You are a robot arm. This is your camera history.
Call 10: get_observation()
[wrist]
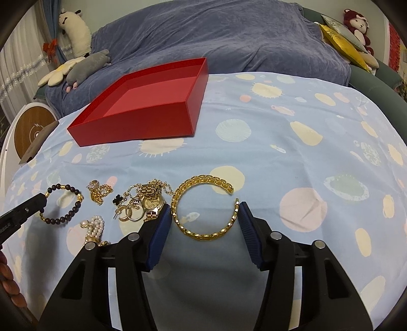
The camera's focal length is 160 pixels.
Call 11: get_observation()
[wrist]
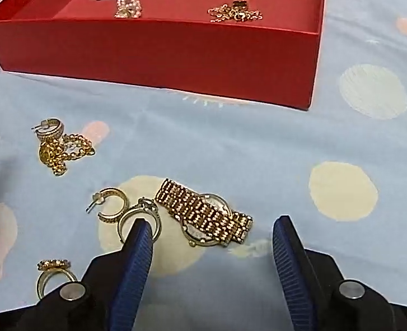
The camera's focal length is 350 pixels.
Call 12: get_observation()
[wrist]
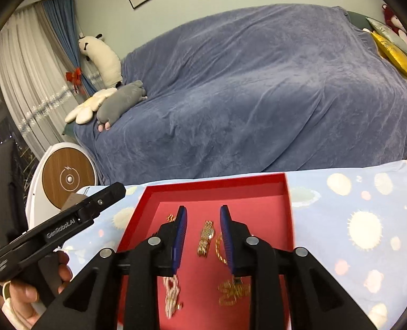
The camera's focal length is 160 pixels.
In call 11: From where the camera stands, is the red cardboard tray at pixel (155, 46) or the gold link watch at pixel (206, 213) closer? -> The gold link watch.
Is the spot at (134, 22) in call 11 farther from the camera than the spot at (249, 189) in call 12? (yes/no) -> No.
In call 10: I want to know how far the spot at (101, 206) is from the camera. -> Roughly 0.146 m.
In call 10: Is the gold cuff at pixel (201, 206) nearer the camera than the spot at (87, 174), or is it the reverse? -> The gold cuff at pixel (201, 206).
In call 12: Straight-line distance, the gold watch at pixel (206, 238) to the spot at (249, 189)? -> Roughly 0.098 m.
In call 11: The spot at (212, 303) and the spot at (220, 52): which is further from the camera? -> The spot at (220, 52).
